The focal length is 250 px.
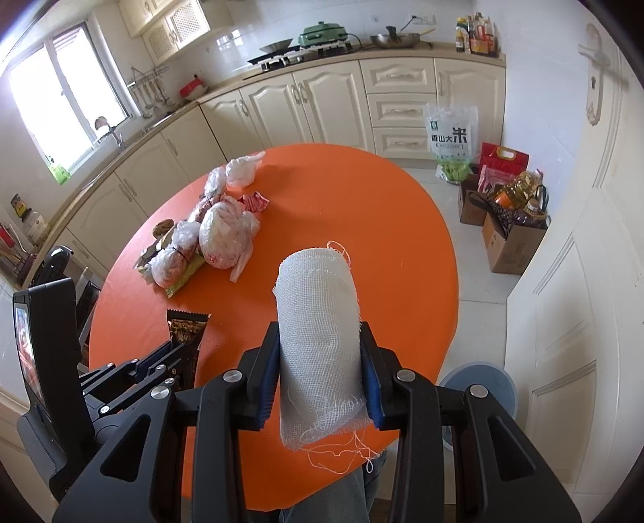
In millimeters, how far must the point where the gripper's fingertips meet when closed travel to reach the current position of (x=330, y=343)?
35

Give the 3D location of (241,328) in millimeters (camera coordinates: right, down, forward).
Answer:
(-73, 59, 221)

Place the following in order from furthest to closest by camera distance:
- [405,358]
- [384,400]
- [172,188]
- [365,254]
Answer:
[172,188], [365,254], [405,358], [384,400]

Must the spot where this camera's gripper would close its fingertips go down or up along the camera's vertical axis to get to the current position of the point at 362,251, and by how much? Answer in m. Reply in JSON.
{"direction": "up", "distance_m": 0.051}

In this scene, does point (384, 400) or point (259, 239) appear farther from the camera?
point (259, 239)

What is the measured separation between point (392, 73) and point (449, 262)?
134.5cm

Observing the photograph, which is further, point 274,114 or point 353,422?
point 274,114

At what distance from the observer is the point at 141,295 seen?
29.4 cm

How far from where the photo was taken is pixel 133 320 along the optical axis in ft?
0.878

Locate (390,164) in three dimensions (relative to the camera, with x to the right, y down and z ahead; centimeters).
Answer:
(10.4, -14.6, 32.7)

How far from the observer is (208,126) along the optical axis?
1710 millimetres

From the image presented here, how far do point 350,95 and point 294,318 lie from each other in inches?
60.20

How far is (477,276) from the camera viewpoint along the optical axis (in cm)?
93.2

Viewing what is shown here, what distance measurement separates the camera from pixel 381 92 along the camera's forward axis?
1.125m

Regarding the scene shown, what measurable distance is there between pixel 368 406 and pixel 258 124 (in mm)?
1934

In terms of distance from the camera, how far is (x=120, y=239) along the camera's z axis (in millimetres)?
1243

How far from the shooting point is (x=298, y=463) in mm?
137

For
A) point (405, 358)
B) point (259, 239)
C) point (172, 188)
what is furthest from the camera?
point (172, 188)

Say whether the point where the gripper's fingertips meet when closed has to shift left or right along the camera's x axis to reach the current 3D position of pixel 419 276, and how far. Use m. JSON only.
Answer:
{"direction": "right", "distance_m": 0.088}

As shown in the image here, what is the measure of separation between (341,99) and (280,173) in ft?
4.062

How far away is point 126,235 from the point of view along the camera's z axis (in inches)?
50.61

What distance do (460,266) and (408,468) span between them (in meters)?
1.133

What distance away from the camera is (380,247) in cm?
23.7

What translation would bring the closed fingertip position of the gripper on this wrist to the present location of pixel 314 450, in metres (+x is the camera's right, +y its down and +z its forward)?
(-0.004, 0.096, 0.012)

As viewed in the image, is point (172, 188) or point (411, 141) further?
point (172, 188)

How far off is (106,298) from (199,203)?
260 mm

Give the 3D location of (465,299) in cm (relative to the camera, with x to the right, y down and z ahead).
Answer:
(60.9, 14.3, 89.5)
